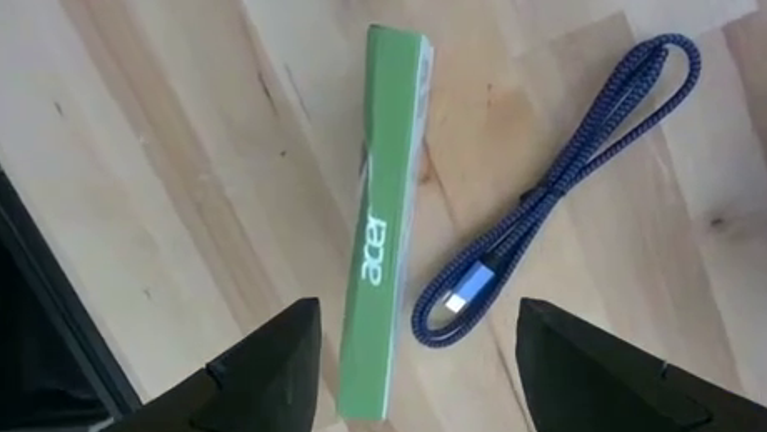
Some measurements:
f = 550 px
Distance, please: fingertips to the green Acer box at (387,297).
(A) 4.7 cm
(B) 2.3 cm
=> A
